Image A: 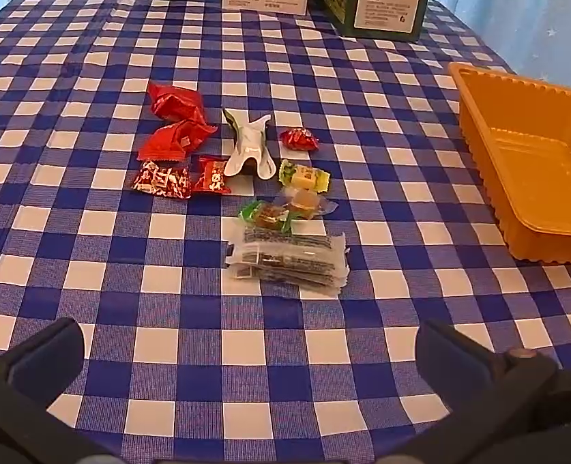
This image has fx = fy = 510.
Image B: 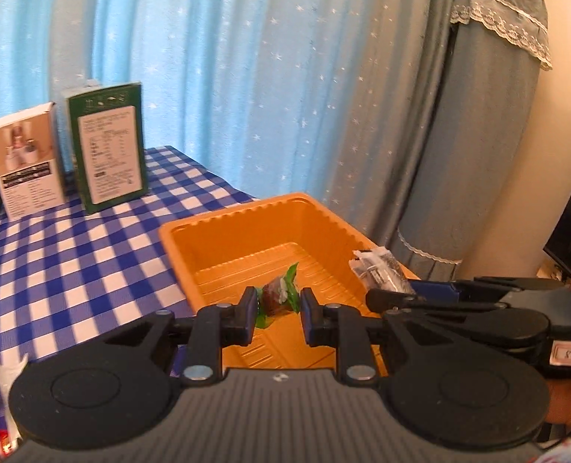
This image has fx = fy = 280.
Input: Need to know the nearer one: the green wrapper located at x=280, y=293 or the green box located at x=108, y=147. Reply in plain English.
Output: The closer one is the green wrapper.
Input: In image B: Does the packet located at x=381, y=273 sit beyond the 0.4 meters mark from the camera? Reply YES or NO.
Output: NO
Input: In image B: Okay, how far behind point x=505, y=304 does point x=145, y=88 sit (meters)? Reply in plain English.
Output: 0.458 meters, approximately.
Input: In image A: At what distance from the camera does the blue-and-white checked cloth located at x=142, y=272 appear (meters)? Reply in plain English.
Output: I'd estimate 0.363 meters.
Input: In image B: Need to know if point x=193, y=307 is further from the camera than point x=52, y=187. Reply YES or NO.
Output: NO
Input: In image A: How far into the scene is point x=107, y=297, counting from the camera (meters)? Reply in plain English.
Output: 0.341 meters or so.
